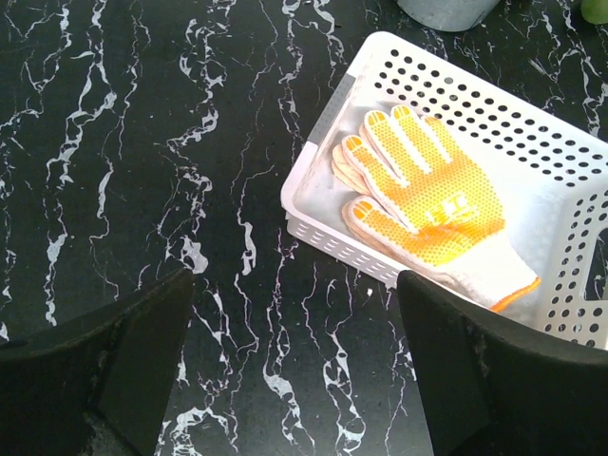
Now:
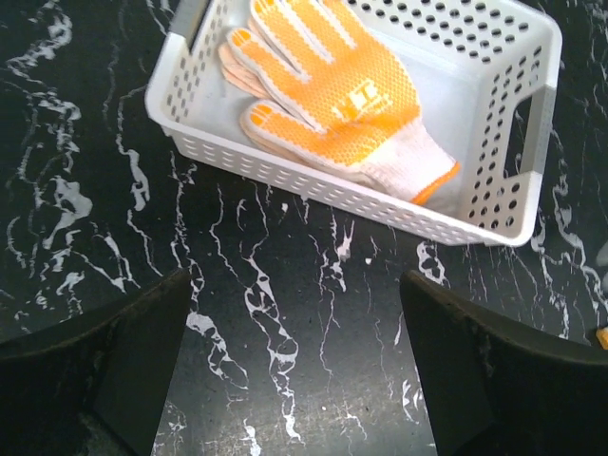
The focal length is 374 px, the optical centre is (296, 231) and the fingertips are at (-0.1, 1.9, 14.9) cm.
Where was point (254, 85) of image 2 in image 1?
[358, 183]
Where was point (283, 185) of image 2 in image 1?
[373, 273]
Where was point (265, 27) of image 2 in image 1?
[375, 136]
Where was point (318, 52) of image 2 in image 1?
[418, 163]
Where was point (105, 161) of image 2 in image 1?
[225, 229]
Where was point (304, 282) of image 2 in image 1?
[378, 365]
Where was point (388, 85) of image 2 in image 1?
[477, 199]
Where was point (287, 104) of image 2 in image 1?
[385, 204]
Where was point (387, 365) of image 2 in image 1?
out of view
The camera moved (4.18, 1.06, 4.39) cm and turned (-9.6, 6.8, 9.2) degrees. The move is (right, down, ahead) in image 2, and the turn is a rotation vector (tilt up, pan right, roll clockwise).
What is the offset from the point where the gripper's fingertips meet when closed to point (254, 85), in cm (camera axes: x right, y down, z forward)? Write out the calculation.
Same point in image 1: (358, 183)
Lens distortion: small
With the camera's turn undone = (358, 183) rotated by (9.6, -6.8, -9.2) degrees = (301, 112)
Disparity in x = 301 - 254 = 47 px
Pixels from centre = 301 - 296 = 5 px
Depth = (focal length * move right - pixels from centre * move ahead) / disparity = (374 * 4.18 - 5 * 4.39) / 47 = (1563.32 - 21.95) / 47 = 1541.37 / 47 = 32.8 cm
Right of the camera = (x - centre x) * depth / focal length = (254 - 296) * 32.8 / 374 = -3.7 cm
Down from the camera = (y - centre y) * depth / focal length = (85 - 231) * 32.8 / 374 = -12.8 cm
From the fingertips = (right, down, depth) - fingertips = (-3.7, -12.8, 32.8) - (-0.1, 1.9, 14.9) = (-3.6, -14.7, 17.9) cm
Would closing now pinch that exact spot? no
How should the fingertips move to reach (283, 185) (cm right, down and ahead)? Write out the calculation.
Same point in image 1: (373, 273)
Lens distortion: small
With the camera's turn undone = (373, 273) rotated by (9.6, -6.8, -9.2) degrees = (328, 201)
Disparity in x = 328 - 283 = 45 px
Pixels from centre = 328 - 296 = 32 px
Depth = (focal length * move right - pixels from centre * move ahead) / disparity = (374 * 4.18 - 32 * 4.39) / 45 = (1563.32 - 140.48) / 45 = 1422.84 / 45 = 31.6 cm
Right of the camera = (x - centre x) * depth / focal length = (283 - 296) * 31.6 / 374 = -1.1 cm
Down from the camera = (y - centre y) * depth / focal length = (185 - 231) * 31.6 / 374 = -3.9 cm
From the fingertips = (right, down, depth) - fingertips = (-1.1, -3.9, 31.6) - (-0.1, 1.9, 14.9) = (-1.0, -5.8, 16.7) cm
Would closing now pinch that exact spot? no
